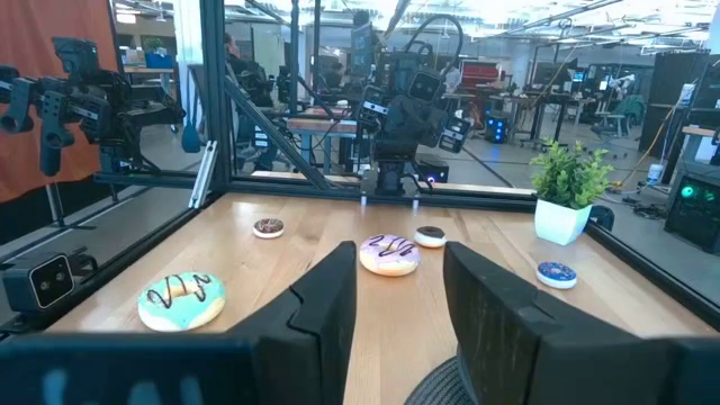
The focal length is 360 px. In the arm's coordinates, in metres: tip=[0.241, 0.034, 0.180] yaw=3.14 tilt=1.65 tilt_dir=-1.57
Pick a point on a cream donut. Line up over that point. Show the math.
Cream donut: at (388, 252)
Spot straight below the gripper: below the image
Offset right in the image ≈ 0.039 m
Offset up in the image ≈ 0.358 m
Image right, in the arm's axes = (cos(yaw), sin(yaw)) = (cos(3.14), sin(3.14)) = (-1.000, 0.002)
Image up, in the arm's axes = (-sin(yaw), cos(yaw)) = (-0.002, -1.000)
Move = offset right × image right + offset up × image up = 0.039 × (-1.000, 0.002) + 0.358 × (-0.002, -1.000) = (-0.040, -0.358) m
New position = tip + move = (0.241, 0.034) + (-0.040, -0.358) = (0.201, -0.324) m
Length of the move = √((-0.040)² + (-0.358)²) = 0.360 m
Lined up before the move (within 0.02 m)? 0.360 ≥ 0.02, so no
